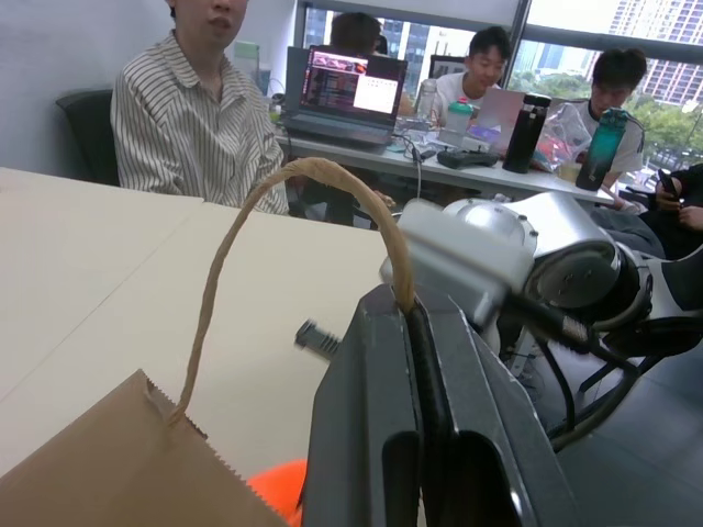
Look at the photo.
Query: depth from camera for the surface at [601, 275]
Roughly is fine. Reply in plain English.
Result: The depth of the surface at [601, 275] is 28 cm.
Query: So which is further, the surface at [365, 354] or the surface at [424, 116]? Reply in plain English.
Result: From the camera's viewpoint, the farther of the surface at [365, 354] and the surface at [424, 116] is the surface at [424, 116].
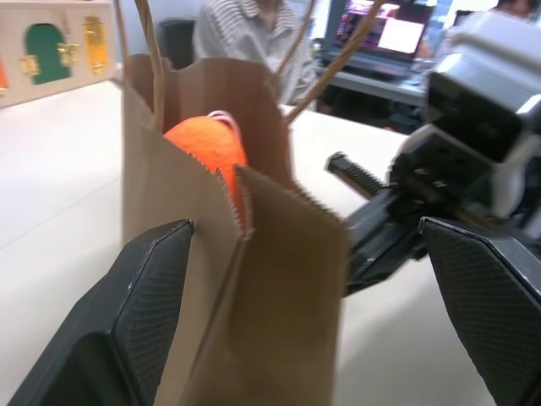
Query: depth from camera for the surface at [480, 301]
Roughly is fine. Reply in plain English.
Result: The depth of the surface at [480, 301] is 7 cm.
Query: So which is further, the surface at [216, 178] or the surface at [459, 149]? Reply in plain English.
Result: From the camera's viewpoint, the farther of the surface at [216, 178] and the surface at [459, 149] is the surface at [459, 149].
